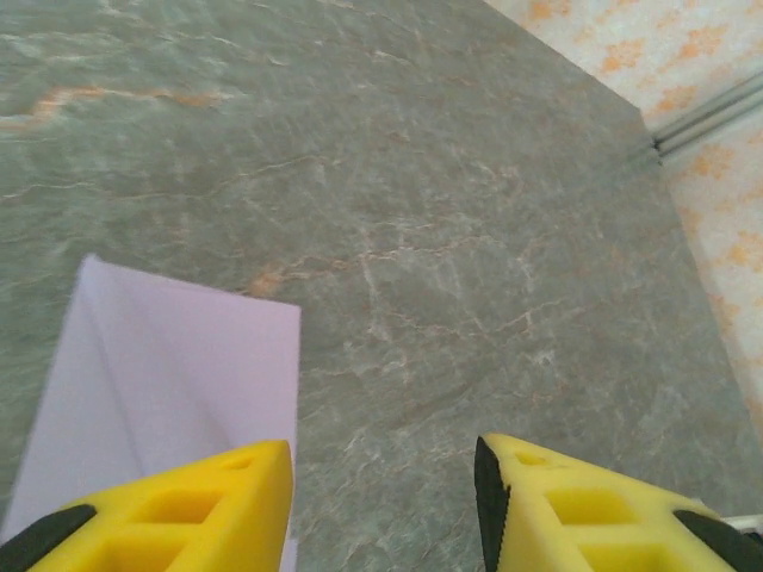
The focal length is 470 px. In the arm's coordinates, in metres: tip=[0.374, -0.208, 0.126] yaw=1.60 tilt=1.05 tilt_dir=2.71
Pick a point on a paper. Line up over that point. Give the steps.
Paper: pixel (173, 374)
Where the gripper would land: (202, 483)
Error right in the image ≈ -0.018 m
Error up in the image ≈ 0.040 m
Image right, in the arm's axes = (cos(yaw), sin(yaw)) = (cos(1.60), sin(1.60)) = (-0.029, 1.000)
Image up, in the arm's axes = (-sin(yaw), cos(yaw)) = (-1.000, -0.029)
Move = error right × image right + error up × image up = -0.018 × (-0.029, 1.000) + 0.040 × (-1.000, -0.029) = (-0.039, -0.019) m
Goal = tip + move = (0.374, -0.208) + (-0.039, -0.019) = (0.335, -0.227) m
Length of the move = √((-0.039)² + (-0.019)²) = 0.043 m
Already lined up (within 0.02 m)? 0.043 ≥ 0.02, so no
